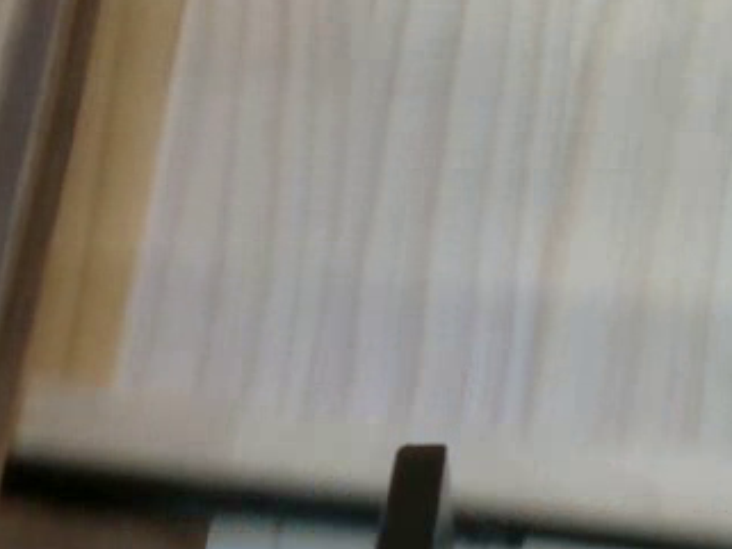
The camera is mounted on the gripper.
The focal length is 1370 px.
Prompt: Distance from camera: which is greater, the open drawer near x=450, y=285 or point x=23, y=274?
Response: open drawer near x=450, y=285

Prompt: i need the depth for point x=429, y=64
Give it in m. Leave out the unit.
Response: 0.42

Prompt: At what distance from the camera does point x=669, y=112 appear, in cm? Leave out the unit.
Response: 40

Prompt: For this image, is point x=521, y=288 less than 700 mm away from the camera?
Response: Yes

